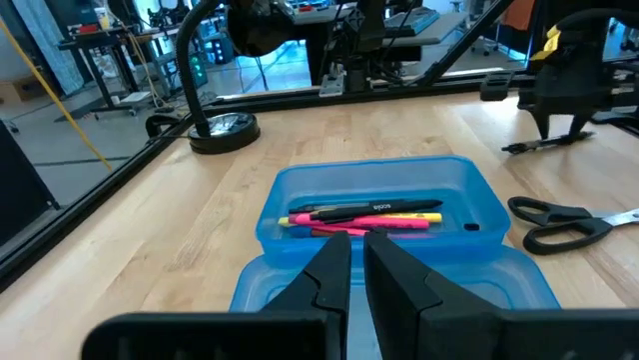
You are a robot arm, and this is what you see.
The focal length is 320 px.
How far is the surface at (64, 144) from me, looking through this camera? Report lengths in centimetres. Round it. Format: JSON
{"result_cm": 323}

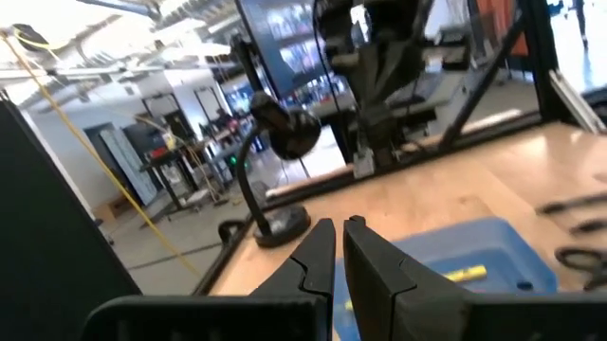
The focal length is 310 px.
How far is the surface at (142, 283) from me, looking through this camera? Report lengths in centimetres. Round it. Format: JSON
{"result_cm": 274}

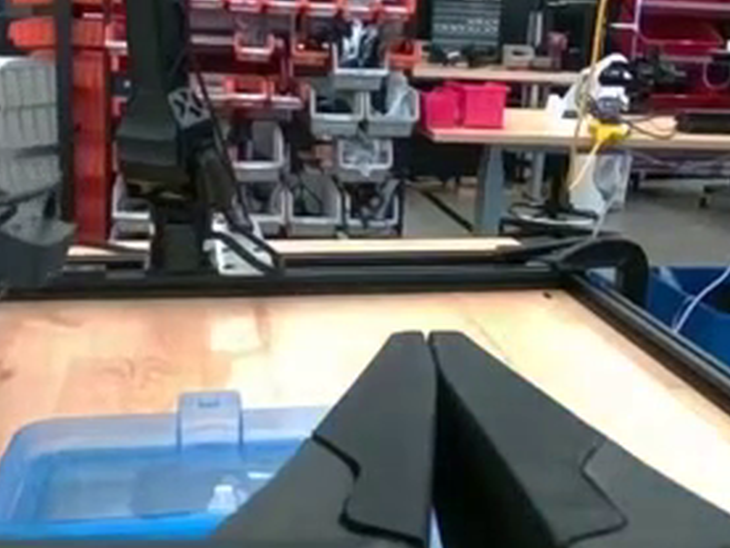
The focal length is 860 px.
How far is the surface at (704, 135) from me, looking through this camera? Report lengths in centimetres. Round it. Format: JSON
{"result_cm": 249}

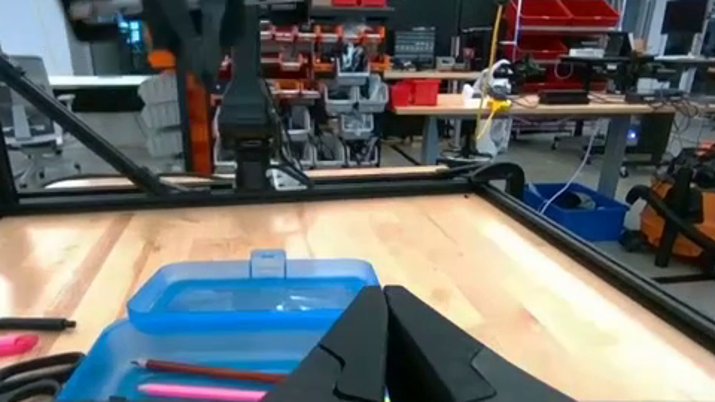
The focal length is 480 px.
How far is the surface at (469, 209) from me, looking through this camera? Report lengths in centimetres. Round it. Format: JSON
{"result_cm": 71}

